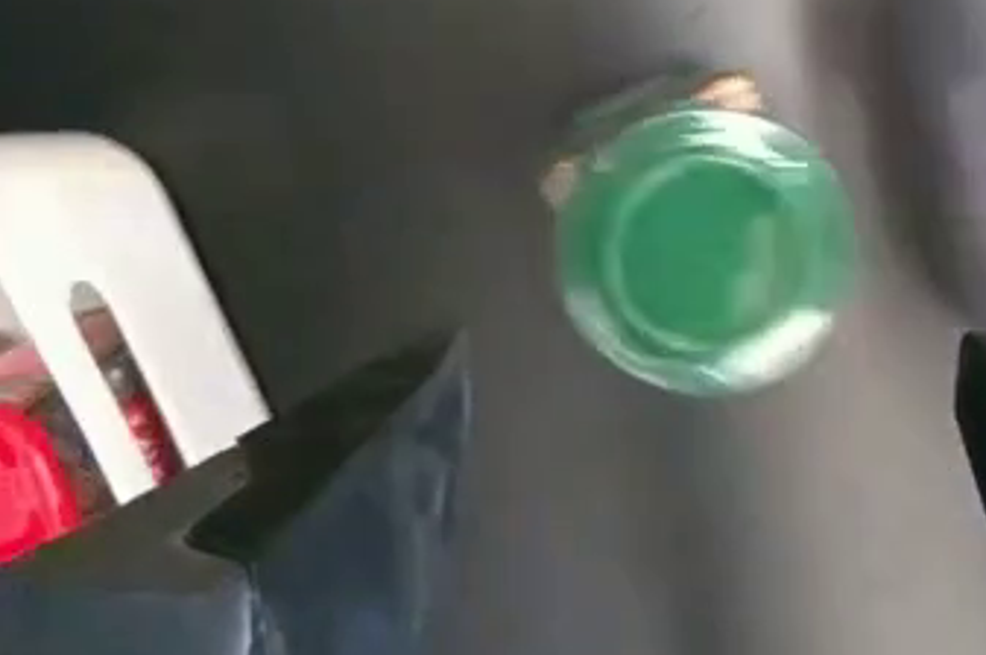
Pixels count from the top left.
How far does the lone green-lidded jar at [706, 247] lie from the point of view of this shot?
A: 13cm
B: 8cm
Answer:
A: 13cm
